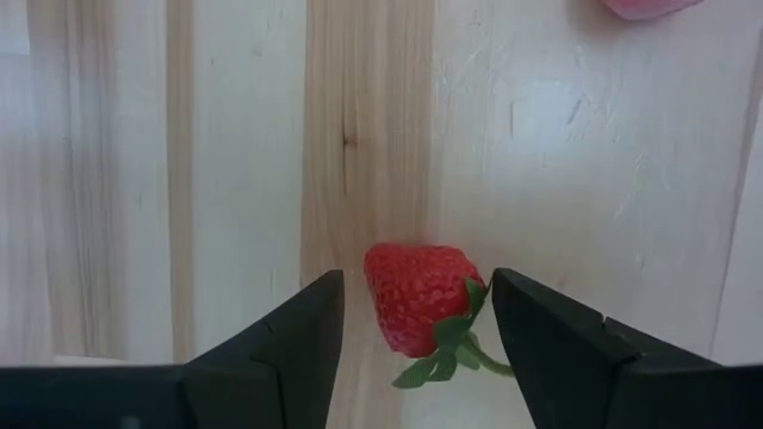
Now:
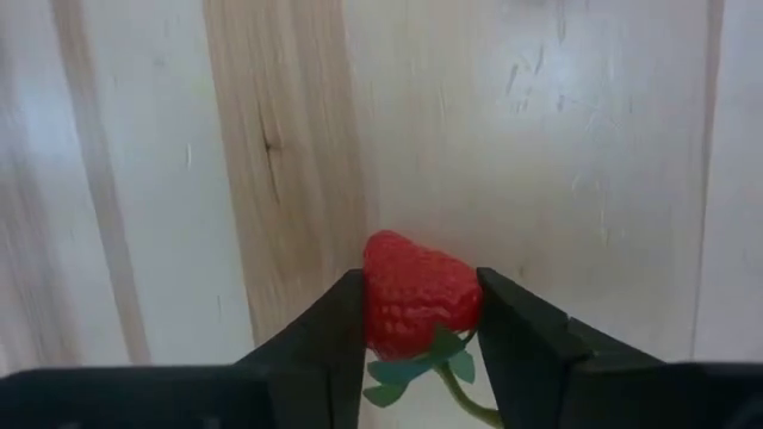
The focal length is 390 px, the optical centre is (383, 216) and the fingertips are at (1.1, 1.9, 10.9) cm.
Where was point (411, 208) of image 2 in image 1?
[469, 215]
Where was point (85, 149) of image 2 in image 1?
[170, 119]
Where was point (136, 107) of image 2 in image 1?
[227, 89]
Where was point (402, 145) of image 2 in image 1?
[469, 157]
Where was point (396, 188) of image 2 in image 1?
[458, 196]
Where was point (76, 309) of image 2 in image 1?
[130, 272]
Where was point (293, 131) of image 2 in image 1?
[371, 131]
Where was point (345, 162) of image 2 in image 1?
[414, 166]
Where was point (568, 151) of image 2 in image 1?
[616, 182]
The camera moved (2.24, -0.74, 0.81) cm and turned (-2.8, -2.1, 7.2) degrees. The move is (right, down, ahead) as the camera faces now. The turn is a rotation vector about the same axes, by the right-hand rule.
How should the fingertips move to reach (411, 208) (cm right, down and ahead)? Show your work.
In image 1: (469, 215)
Lens distortion: small
Corrected for the turn = (469, 215) rotated by (2.8, 2.1, -7.2) degrees = (482, 184)
Shift in x = 482 - 411 = 71 px
Pixels from centre = 482 - 383 = 99 px
Depth = (focal length × move right - pixels from centre × move ahead) / shift = (390 × 2.24 - 99 × 0.81) / 71 = (873.6 - 80.19) / 71 = 793.41 / 71 = 11.2 cm
Right of the camera = (x - centre x) × depth / focal length = (411 - 383) × 11.2 / 390 = 0.8 cm
Down from the camera = (y - centre y) × depth / focal length = (208 - 216) × 11.2 / 390 = -0.2 cm
From the fingertips = (right, down, depth) - fingertips = (0.8, -0.2, 11.2) - (1.1, 1.9, 10.9) = (-0.3, -2.1, 0.3) cm
Between the fingers? no
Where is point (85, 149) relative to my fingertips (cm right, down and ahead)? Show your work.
In image 1: (170, 119)
Lens distortion: small
Corrected for the turn = (170, 119) rotated by (2.8, 2.1, -7.2) degrees = (174, 127)
Shift in x = 174 - 85 = 89 px
Pixels from centre = 174 - 383 = -209 px
Depth = (focal length × move right - pixels from centre × move ahead) / shift = (390 × 2.24 - (-209) × 0.81) / 89 = (873.6 - (-169.29)) / 89 = 1042.89 / 89 = 11.7 cm
Right of the camera ≈ -9.1 cm
Down from the camera ≈ -2.0 cm
From the fingertips = (right, down, depth) - fingertips = (-9.1, -2.0, 11.7) - (1.1, 1.9, 10.9) = (-10.2, -3.9, 0.8) cm
Between the fingers? no
